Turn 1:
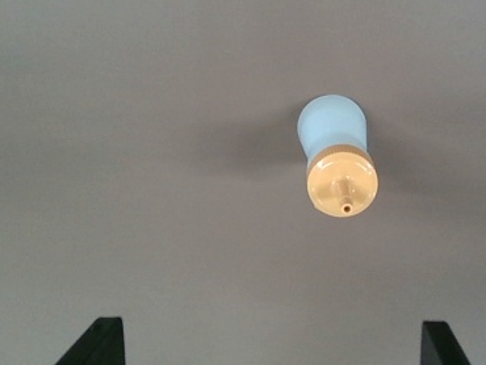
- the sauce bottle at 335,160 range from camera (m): 0.370
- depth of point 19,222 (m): 0.598
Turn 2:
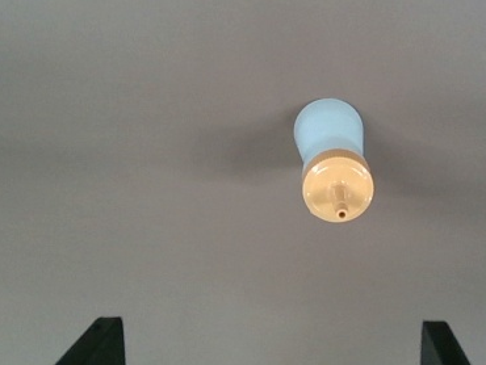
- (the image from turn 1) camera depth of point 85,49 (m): 0.516
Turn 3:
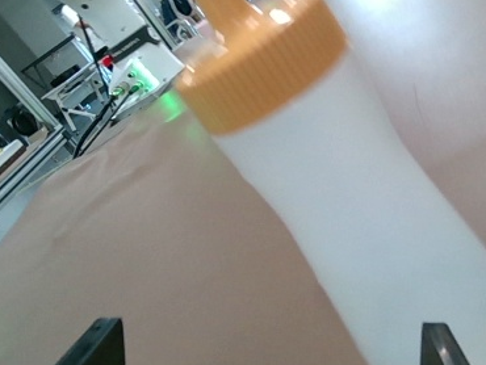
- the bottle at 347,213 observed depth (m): 0.149
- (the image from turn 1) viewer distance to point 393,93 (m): 0.496
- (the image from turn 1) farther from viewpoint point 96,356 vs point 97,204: point 97,204
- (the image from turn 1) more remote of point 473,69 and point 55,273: point 55,273
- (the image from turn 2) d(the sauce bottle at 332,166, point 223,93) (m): 0.184
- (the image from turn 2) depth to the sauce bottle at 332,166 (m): 0.368
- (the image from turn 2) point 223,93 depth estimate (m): 0.512
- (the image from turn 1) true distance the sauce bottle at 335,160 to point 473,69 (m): 0.217
